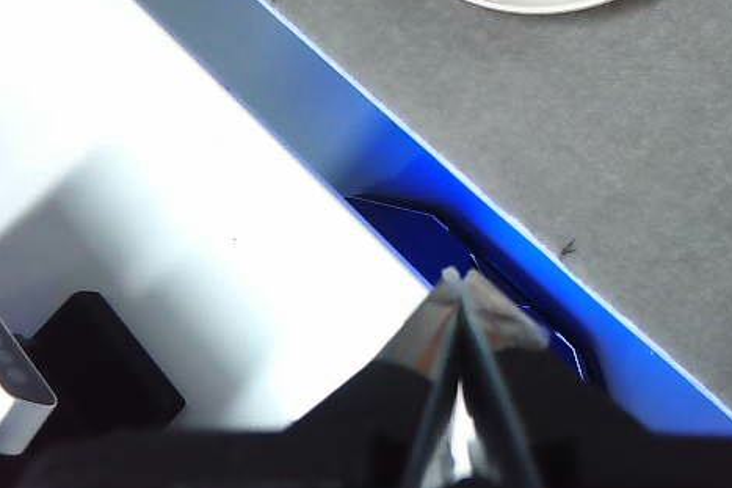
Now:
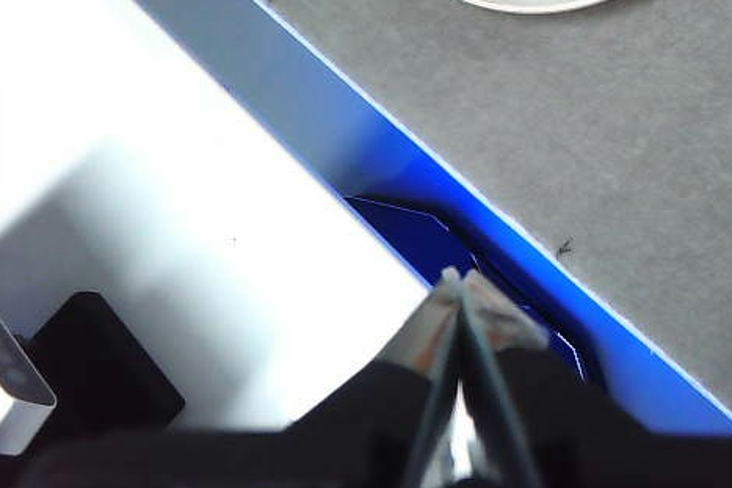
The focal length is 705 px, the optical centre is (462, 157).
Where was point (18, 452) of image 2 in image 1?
[18, 452]
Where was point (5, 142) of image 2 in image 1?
[5, 140]
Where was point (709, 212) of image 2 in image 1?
[713, 214]
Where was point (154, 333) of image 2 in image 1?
[154, 333]
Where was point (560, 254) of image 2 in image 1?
[563, 255]
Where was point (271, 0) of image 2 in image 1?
[275, 0]
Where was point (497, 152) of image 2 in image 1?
[500, 153]
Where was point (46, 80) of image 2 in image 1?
[47, 79]
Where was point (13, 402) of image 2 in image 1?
[13, 402]
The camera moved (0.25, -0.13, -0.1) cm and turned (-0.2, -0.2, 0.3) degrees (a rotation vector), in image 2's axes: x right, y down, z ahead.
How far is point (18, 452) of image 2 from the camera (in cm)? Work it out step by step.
Same point in image 1: (18, 452)
Lens distortion: small
Corrected for the turn = (18, 452) rotated by (0.2, 0.2, -0.3) degrees = (24, 451)
Disparity in x = 24 - 18 = 6 px, too small to triangulate
Depth ≈ 29.0 cm
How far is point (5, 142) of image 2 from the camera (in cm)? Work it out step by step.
Same point in image 1: (5, 140)
Lens distortion: small
Corrected for the turn = (5, 140) rotated by (0.2, 0.2, -0.3) degrees = (8, 140)
Disparity in x = 8 - 5 = 3 px, too small to triangulate
Depth ≈ 42.4 cm
